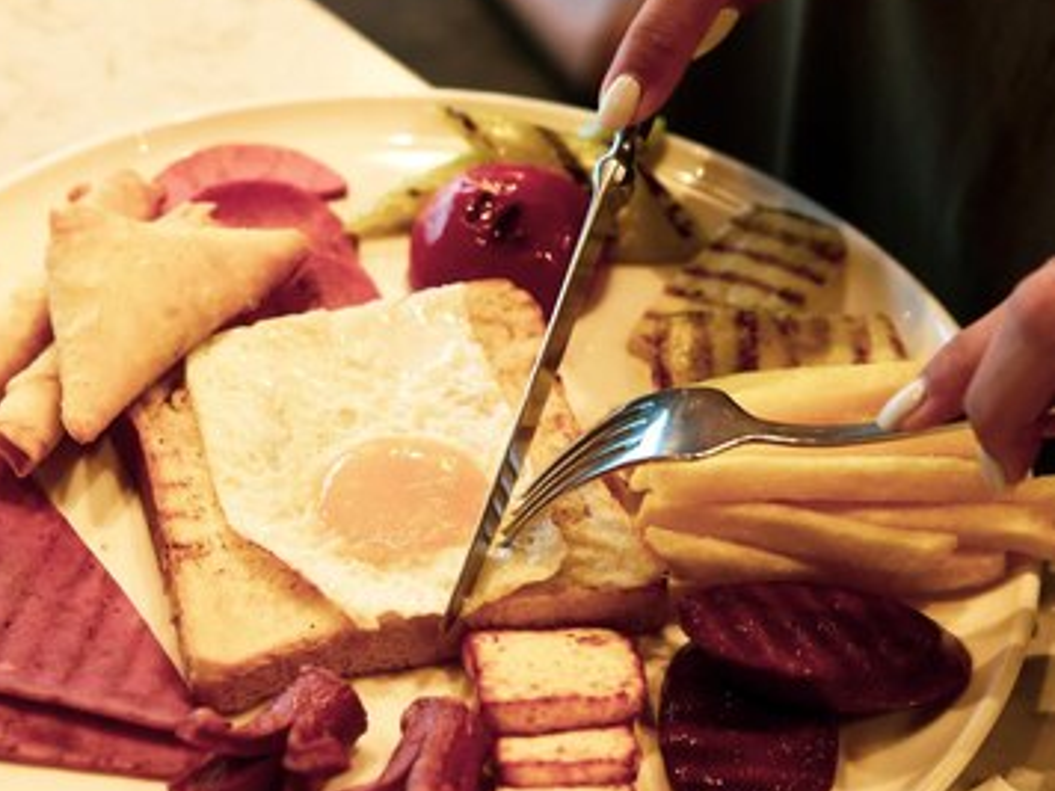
- What is the length of the french fry located at (780, 567) at its widest or tallest, whichever is longer? Give it in centimeters.
- Around 8.0 cm long.
- 7 cm of clearance, enough for the toast slice located at (291, 602)?
- No.
- 20 cm of clearance, enough for the fried egg located at (363, 448)?
- Yes.
- What distance separates the fork located at (671, 442) from the camera? Give it in centimeters.
- It's roughly 70.7 cm from the lens.
- Compute the depth of the fried egg located at (363, 448) in camera coordinates. Give it in centimeters.
- Maybe 74.6 cm.
